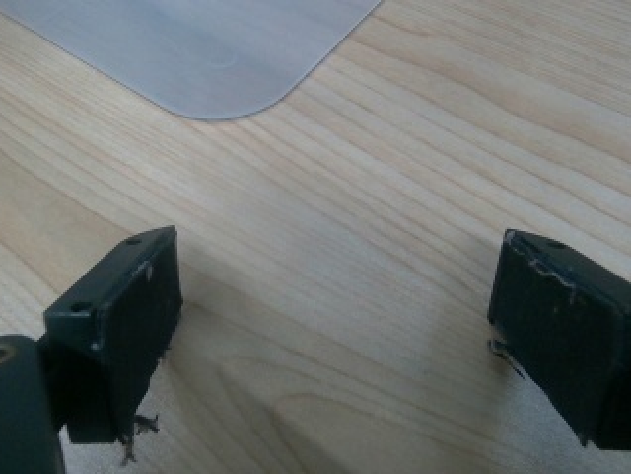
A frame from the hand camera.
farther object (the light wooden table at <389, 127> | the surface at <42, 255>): light wooden table at <389, 127>
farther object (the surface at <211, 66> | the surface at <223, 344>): surface at <211, 66>
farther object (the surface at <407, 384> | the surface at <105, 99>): surface at <105, 99>
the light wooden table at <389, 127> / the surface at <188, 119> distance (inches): 3
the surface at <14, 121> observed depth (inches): 7
